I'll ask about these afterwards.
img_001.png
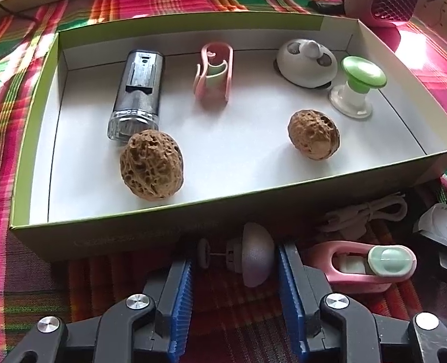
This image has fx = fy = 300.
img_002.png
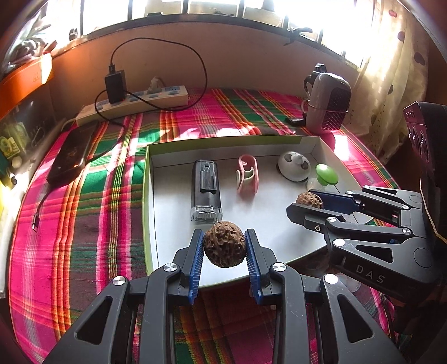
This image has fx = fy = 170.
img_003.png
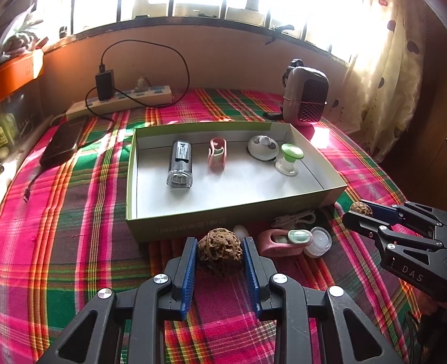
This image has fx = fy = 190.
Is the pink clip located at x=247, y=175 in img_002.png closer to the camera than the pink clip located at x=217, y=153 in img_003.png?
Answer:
yes
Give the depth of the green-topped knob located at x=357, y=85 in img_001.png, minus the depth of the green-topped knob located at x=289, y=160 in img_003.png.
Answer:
-6.5 cm
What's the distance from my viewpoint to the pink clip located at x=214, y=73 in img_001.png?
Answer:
18.4 cm
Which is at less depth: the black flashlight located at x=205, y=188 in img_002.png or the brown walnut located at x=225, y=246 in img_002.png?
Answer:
the brown walnut
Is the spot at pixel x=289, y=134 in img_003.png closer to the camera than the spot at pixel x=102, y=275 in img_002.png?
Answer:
no
